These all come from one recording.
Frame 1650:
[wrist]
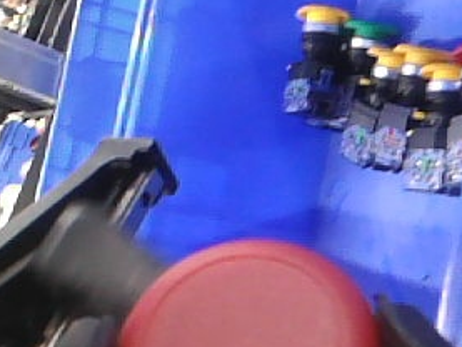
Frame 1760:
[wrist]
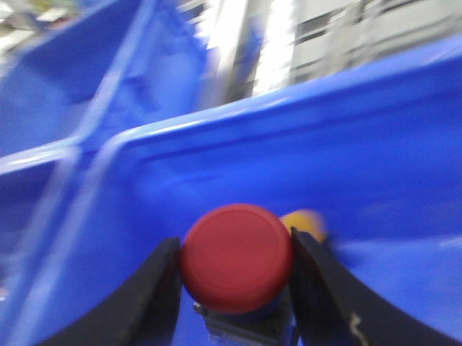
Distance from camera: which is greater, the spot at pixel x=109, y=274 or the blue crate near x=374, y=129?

the spot at pixel x=109, y=274

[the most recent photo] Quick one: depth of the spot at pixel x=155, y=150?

approximately 33.9 centimetres

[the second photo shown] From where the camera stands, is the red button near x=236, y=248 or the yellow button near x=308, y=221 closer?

the red button

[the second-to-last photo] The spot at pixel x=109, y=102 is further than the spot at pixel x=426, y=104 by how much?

approximately 54.8 centimetres

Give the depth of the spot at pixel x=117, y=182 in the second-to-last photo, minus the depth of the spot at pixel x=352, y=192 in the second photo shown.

-10.5 centimetres

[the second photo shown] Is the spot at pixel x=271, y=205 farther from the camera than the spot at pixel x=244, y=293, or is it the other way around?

the spot at pixel x=271, y=205

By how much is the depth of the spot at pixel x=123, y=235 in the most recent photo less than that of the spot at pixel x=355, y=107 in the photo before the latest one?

20.5 centimetres

